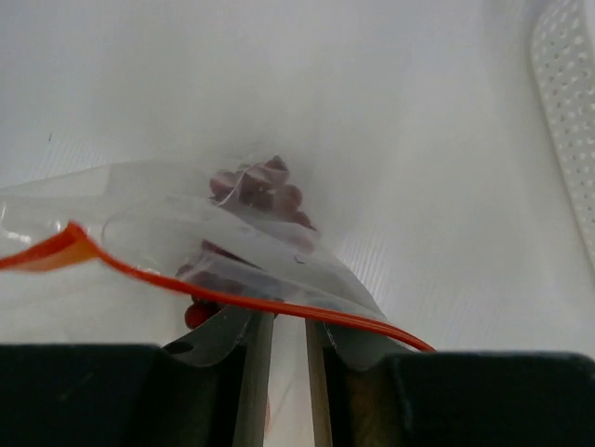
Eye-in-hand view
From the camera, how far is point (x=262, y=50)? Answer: 29.8 centimetres
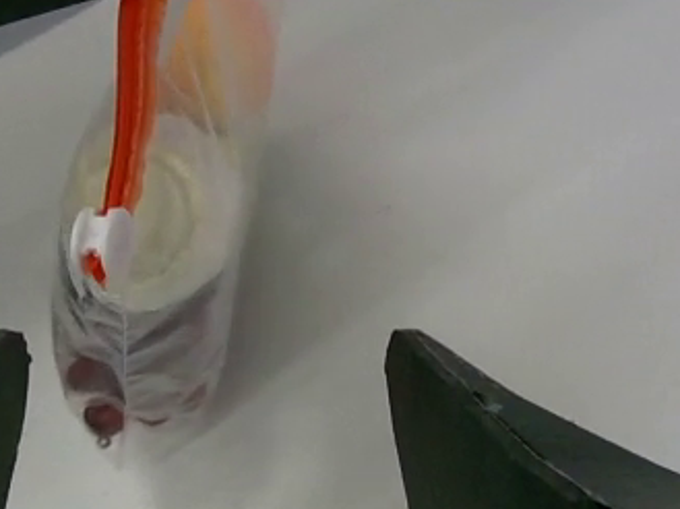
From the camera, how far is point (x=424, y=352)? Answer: 13.7 centimetres
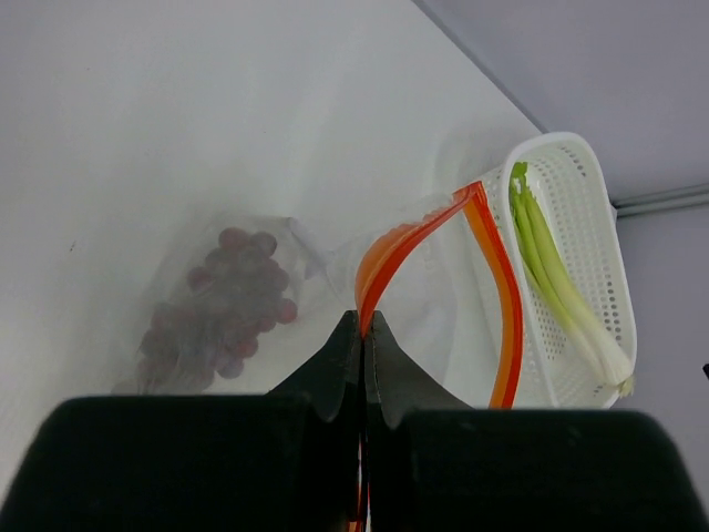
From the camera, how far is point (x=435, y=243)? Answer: 51.1 centimetres
